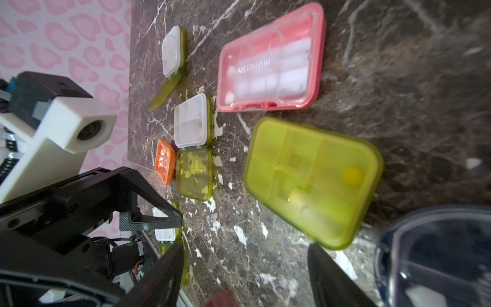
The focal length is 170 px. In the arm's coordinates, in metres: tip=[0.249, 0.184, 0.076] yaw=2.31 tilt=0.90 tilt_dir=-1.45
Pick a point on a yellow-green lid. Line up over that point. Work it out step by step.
Yellow-green lid: at (314, 171)
Where the gripper would land: (292, 226)
Offset right in the picture ~ 0.017 m
Offset up in the picture ~ 0.040 m
Picture right, in the arm's axes = (cos(yaw), sin(yaw)) = (cos(2.31), sin(2.31)) = (-0.674, 0.739)
Picture up, in the arm's axes = (-sin(yaw), cos(yaw)) = (-0.739, -0.674)
Move = offset right * picture right + offset up * picture up = 0.017 * (-0.674, 0.739) + 0.040 * (-0.739, -0.674) = (-0.041, -0.014) m
Target = tip + move = (0.249, 0.184) + (-0.041, -0.014) = (0.208, 0.170) m
Length of the move = sqrt((-0.041)**2 + (-0.014)**2) = 0.043 m
Lined up already (within 0.02 m)? 0.043 >= 0.02, so no
